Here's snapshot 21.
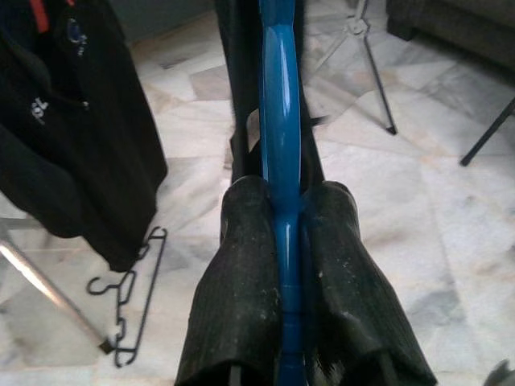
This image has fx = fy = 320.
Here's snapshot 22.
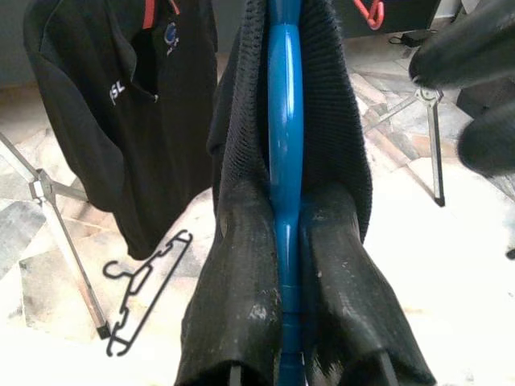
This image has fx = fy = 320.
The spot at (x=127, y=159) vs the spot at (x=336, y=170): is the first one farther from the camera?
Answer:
Yes.
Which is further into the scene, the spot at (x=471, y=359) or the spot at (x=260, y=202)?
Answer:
The spot at (x=471, y=359) is further.
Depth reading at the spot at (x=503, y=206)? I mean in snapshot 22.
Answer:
Roughly 106.9 cm from the viewpoint.
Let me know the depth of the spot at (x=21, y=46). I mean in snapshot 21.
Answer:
39.2 cm from the camera.
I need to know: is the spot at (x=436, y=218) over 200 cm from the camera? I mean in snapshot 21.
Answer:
No.
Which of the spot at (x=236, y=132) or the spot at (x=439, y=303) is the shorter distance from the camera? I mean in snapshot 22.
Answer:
The closer one is the spot at (x=236, y=132).
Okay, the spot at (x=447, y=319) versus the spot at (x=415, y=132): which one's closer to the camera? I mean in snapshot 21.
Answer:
Closer: the spot at (x=447, y=319)
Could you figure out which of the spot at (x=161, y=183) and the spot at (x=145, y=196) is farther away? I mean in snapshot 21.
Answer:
The spot at (x=161, y=183) is further away.
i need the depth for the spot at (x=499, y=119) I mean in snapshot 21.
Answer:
The camera is 91.9 cm from the spot at (x=499, y=119).
